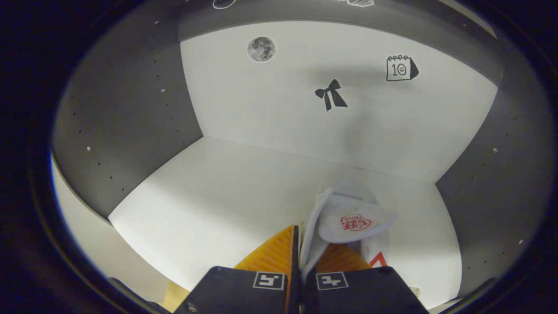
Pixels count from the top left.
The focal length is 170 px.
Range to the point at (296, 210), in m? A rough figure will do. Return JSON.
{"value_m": 0.19}
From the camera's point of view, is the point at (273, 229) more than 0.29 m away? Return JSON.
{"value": false}
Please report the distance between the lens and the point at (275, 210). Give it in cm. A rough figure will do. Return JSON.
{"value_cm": 19}
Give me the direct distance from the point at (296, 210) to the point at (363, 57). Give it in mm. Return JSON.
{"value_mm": 217}
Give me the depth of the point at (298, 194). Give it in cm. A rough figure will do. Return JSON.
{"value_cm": 21}
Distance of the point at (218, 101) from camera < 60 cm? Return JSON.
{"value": true}
